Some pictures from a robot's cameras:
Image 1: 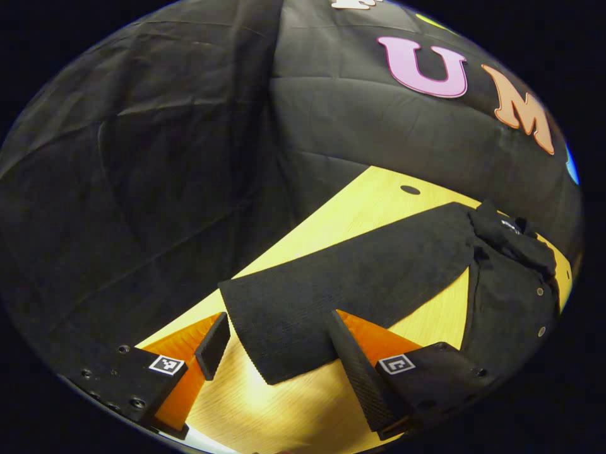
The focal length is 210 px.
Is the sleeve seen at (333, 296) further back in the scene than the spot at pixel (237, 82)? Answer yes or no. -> No.
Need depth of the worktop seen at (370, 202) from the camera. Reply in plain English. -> The depth is 341 millimetres.
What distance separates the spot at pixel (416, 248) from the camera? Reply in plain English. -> Around 231 millimetres.
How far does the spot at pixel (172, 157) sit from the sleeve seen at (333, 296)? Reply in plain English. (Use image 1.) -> About 420 millimetres apart.
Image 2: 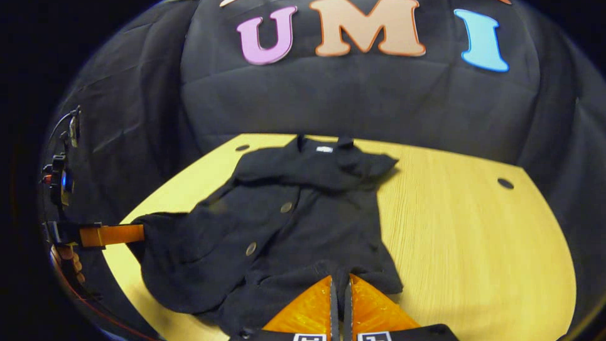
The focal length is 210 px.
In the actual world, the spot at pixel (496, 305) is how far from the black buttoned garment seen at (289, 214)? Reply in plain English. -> About 393 millimetres.
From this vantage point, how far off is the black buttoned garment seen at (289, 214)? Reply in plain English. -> It's 354 millimetres away.
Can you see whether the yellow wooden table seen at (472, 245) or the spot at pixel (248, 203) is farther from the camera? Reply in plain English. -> The more distant is the spot at pixel (248, 203).
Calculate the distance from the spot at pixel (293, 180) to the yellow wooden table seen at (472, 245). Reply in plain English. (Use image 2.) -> Roughly 375 millimetres.
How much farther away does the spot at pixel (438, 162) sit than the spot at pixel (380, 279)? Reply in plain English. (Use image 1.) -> The spot at pixel (438, 162) is farther by 304 millimetres.
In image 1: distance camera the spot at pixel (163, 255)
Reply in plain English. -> About 360 millimetres.
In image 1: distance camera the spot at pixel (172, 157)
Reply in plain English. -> That's 336 millimetres.
